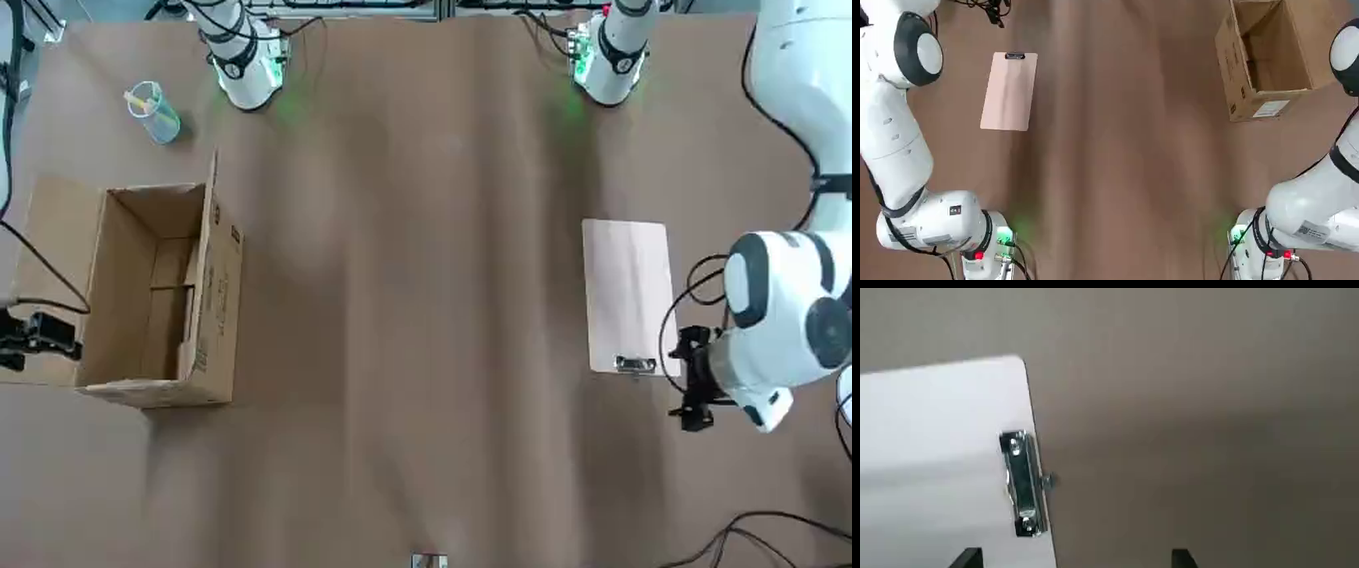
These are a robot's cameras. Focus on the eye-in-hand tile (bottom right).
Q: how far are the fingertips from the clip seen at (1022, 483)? 134 mm.
